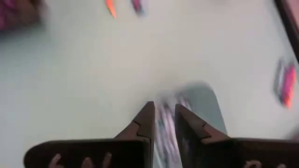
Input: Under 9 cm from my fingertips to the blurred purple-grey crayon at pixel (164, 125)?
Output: No.
